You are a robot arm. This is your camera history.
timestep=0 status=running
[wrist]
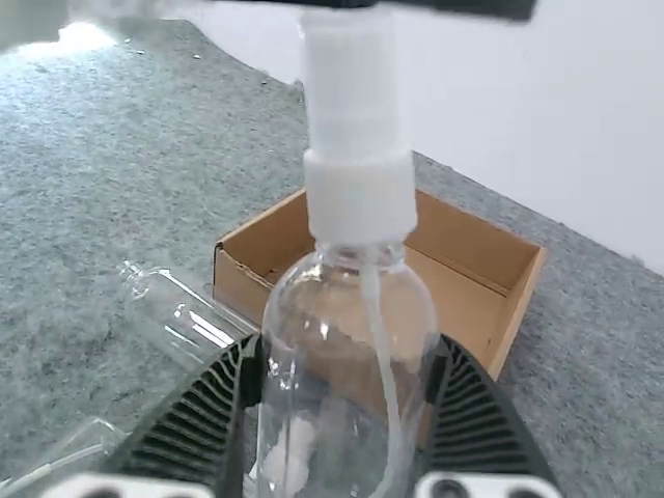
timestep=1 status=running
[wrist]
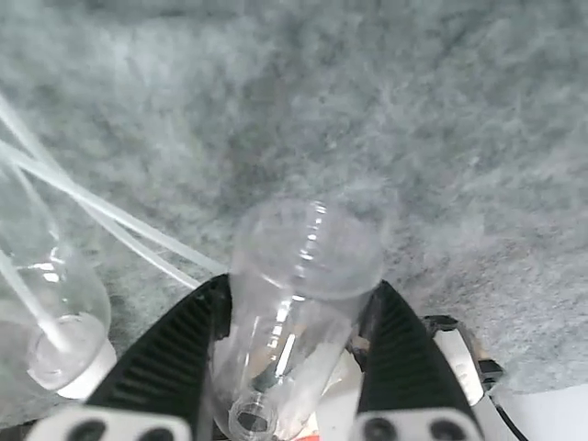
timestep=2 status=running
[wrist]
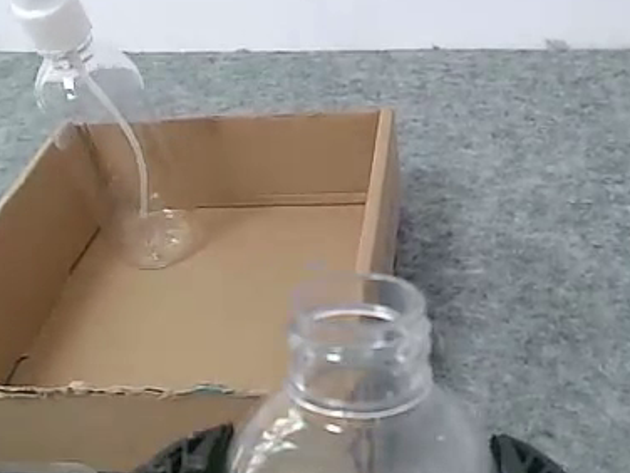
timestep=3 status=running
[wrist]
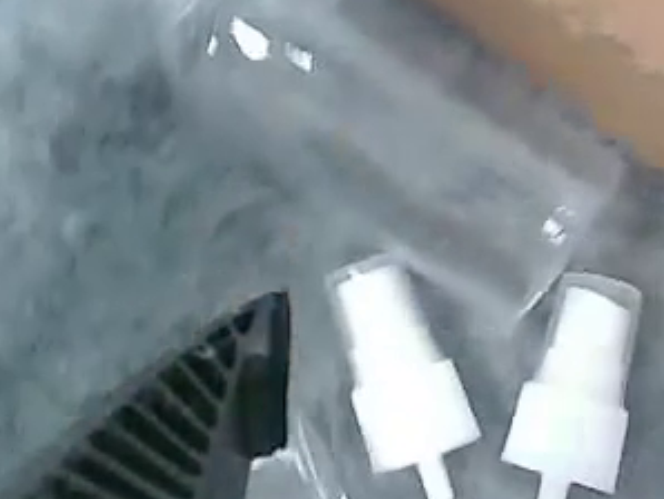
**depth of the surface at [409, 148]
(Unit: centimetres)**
Approx. 22.9 cm.

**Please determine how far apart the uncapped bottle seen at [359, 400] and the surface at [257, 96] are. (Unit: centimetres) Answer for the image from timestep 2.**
Approx. 36.2 cm.

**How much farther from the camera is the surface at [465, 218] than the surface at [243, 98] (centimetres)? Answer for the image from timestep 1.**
Approx. 3.9 cm.

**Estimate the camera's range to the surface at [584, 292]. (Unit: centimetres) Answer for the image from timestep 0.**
Approx. 36.9 cm.

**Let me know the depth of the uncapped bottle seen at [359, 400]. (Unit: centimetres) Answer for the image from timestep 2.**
Approx. 10.9 cm.

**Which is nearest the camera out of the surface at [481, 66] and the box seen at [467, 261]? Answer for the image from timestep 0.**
The box seen at [467, 261].

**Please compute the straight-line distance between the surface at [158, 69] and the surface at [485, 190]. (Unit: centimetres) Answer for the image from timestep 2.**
Approx. 24.8 cm.

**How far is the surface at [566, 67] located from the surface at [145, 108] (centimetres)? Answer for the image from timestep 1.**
Approx. 11.4 cm.

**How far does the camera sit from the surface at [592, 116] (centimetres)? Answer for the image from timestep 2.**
Approx. 38.1 cm.

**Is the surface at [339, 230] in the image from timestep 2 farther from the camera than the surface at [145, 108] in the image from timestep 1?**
Yes.

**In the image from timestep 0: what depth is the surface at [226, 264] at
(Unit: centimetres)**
Approx. 24.9 cm.

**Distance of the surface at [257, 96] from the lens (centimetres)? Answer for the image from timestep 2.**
Approx. 45.3 cm.

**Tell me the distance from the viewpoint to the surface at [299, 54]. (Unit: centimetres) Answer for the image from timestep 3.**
Approx. 23.6 cm.

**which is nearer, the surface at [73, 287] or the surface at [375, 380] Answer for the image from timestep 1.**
The surface at [375, 380].

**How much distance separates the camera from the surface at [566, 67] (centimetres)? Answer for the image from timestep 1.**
Approx. 11.5 cm.

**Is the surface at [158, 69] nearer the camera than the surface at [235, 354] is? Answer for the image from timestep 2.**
No.

